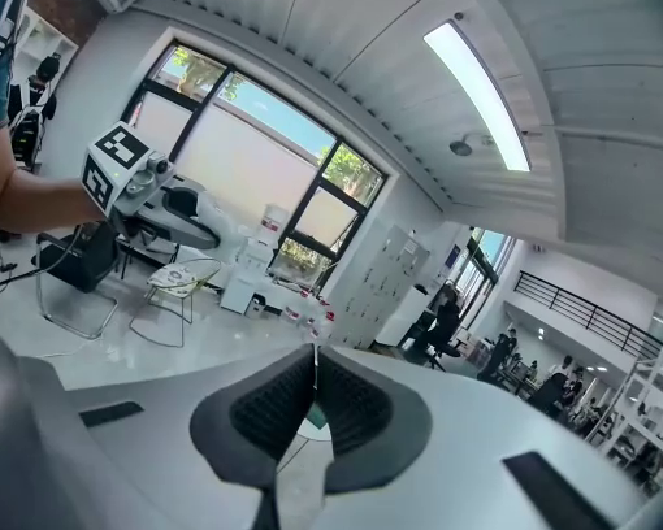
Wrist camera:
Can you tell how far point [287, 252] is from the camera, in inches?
169.0 inches
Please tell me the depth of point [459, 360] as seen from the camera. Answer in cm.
675.4 centimeters
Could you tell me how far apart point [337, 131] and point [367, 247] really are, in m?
2.563 meters
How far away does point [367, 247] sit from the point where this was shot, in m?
4.100 meters
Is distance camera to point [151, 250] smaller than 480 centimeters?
yes
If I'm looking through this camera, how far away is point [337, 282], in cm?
448.5 centimeters
